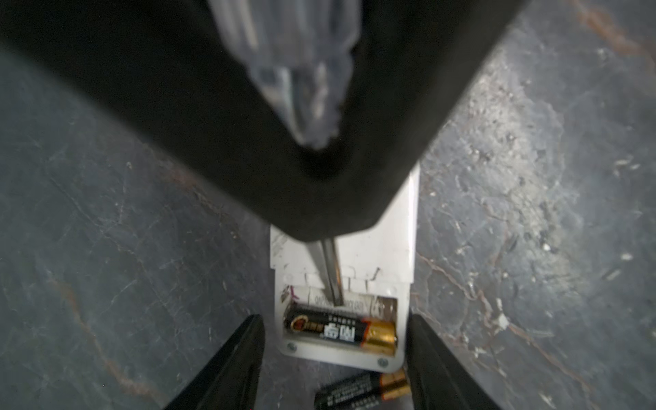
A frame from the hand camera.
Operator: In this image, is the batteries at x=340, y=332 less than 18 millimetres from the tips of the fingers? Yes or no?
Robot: yes
